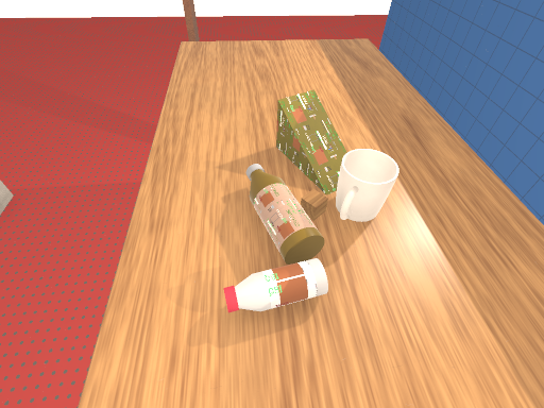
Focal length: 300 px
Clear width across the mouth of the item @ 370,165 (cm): 7.8
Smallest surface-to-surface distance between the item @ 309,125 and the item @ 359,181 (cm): 1.0
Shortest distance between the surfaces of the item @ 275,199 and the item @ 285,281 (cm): 1.0
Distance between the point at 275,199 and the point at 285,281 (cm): 12.4
